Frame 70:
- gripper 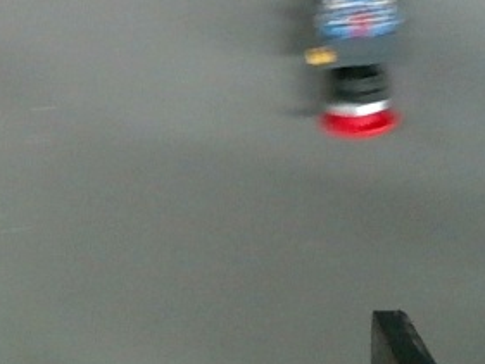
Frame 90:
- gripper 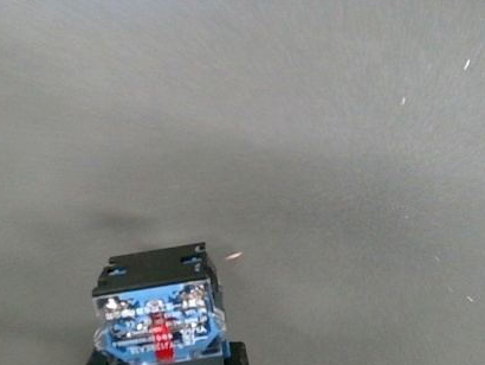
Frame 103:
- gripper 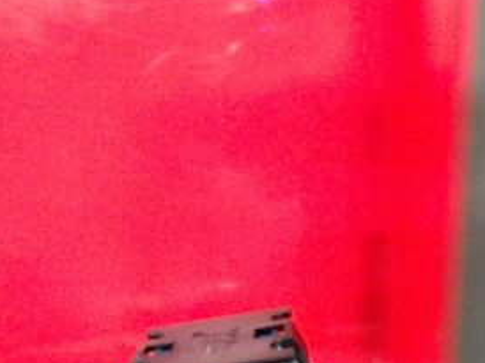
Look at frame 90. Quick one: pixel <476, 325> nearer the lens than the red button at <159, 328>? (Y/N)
N
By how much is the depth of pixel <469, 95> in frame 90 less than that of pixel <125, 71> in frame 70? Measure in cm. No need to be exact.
18 cm
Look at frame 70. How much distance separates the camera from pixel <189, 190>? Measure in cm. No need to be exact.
about 40 cm
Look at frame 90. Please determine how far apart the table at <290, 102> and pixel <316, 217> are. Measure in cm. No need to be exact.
about 5 cm
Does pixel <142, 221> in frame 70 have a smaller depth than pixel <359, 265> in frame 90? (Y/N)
N
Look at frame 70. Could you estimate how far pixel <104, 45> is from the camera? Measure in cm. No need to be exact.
about 35 cm
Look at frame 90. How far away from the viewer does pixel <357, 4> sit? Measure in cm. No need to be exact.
about 16 cm
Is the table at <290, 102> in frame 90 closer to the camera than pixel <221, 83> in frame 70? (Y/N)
Y
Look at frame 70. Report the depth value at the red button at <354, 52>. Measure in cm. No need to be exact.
about 33 cm
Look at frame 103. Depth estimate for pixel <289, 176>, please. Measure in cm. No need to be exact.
about 29 cm
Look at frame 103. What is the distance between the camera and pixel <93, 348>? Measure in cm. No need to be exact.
about 32 cm
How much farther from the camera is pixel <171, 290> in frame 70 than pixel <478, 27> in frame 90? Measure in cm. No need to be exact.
26 cm
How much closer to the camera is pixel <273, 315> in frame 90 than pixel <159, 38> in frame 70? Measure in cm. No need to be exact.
16 cm
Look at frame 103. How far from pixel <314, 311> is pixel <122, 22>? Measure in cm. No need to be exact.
about 15 cm
